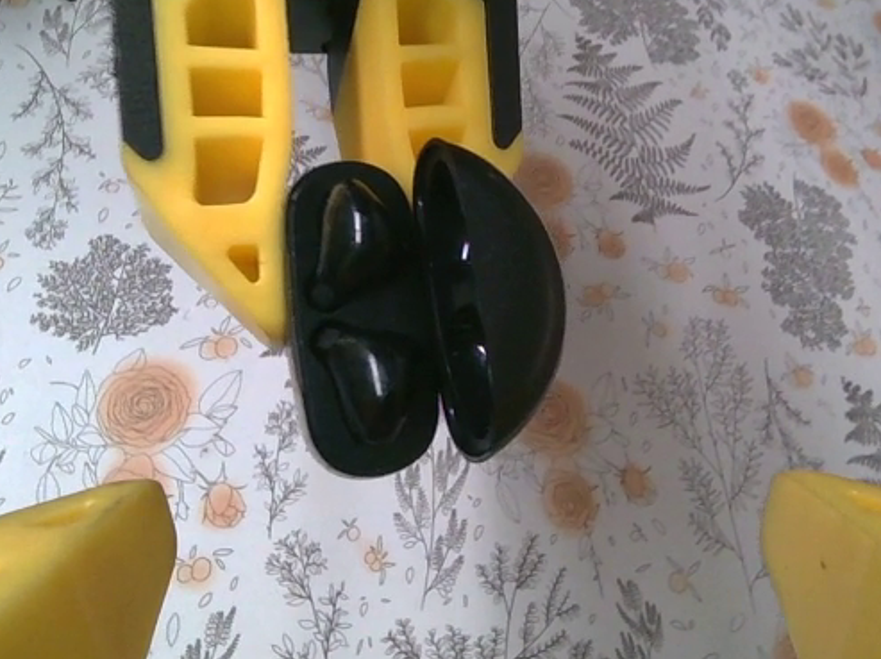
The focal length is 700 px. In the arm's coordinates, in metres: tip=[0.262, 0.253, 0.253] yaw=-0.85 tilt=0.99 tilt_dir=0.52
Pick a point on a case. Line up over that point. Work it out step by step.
Case: at (361, 434)
Where the gripper would land: (304, 601)
Gap right in the picture ~ -0.014 m (measured in the arm's xy plane; from this camera angle, the point appears right of the landing spot)
Gap up in the picture ~ 0.010 m
Picture right, in the arm's axes = (cos(yaw), sin(yaw)) = (cos(-0.85), sin(-0.85)) = (0.660, -0.751)
Picture up, in the arm's axes = (-sin(yaw), cos(yaw)) = (0.751, 0.660)
Move = gap right * picture right + gap up * picture up = -0.014 * (0.660, -0.751) + 0.010 * (0.751, 0.660) = (-0.002, 0.017) m
Target = tip + move = (0.262, 0.253) + (-0.002, 0.017) = (0.260, 0.270) m
Length of the move = sqrt((-0.002)**2 + 0.017**2) = 0.017 m
Lined up before the move (within 0.02 m)? 0.017 < 0.02, so yes
